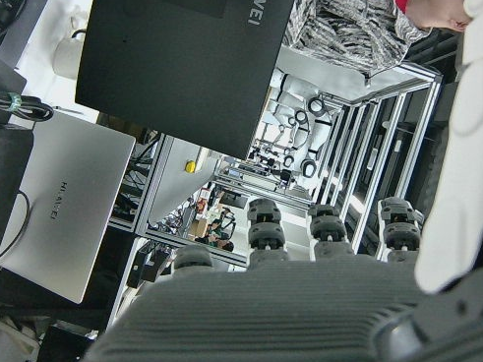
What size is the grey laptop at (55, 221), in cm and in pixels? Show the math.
Physical size ≈ 30.9 cm
Endpoints: (35, 282), (88, 123)
Apparent size = √((88 − 35)² + (282 − 123)²) = 168 px
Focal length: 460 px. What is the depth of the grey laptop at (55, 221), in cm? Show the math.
Distance = focal length × physical size ÷ apparent size = 460 × 30.9 ÷ 168 = 84.6 cm
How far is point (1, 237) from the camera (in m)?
0.783
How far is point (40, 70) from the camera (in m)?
0.852
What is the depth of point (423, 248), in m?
0.095
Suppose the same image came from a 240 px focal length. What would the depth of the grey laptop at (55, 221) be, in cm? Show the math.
Distance = focal length × physical size ÷ apparent size = 240 × 30.9 ÷ 168 = 44.1 cm
